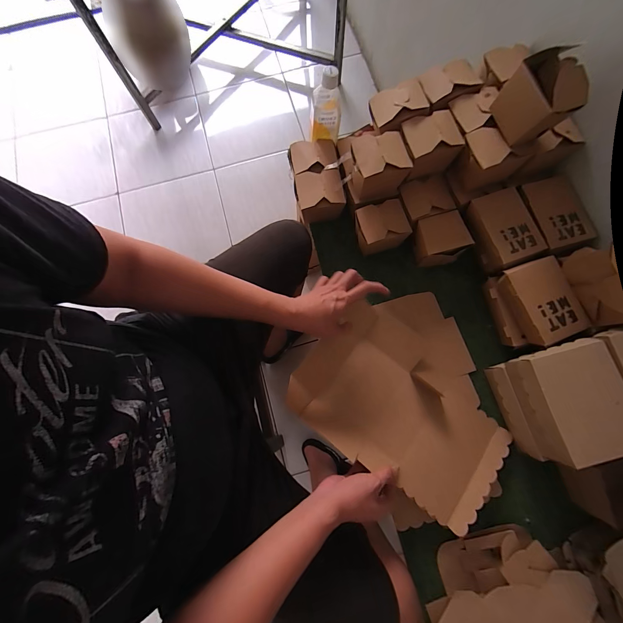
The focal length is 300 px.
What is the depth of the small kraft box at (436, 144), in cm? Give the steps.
Edge pixels: (407, 149), (462, 136)
Real size ≈ 11.2 cm
Size in the image = sqrt((462 - 407)^2 + (149 - 136)^2) = 57 px
Distance from the camera = focal length * real size / size in the image = 300 * 11.2 / 57 = 58.9 cm
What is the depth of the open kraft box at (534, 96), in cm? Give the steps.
Edge pixels: (495, 122), (582, 64)
Real size ≈ 17.1 cm
Size in the image = sqrt((582 - 495)^2 + (122 - 64)^2) = 105 px
Distance from the camera = focal length * real size / size in the image = 300 * 17.1 / 105 = 48.9 cm
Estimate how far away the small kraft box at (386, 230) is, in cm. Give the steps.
Edge pixels: (356, 233), (407, 218)
Real size ≈ 11.4 cm
Size in the image = sqrt((407 - 356)^2 + (233 - 218)^2) = 53 px
Distance from the camera = focal length * real size / size in the image = 300 * 11.4 / 53 = 64.5 cm
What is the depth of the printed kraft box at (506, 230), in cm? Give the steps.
Edge pixels: (491, 192), (519, 264)
Real size ≈ 15.5 cm
Size in the image = sqrt((519 - 491)^2 + (264 - 192)^2) = 77 px
Distance from the camera = focal length * real size / size in the image = 300 * 15.5 / 77 = 60.4 cm
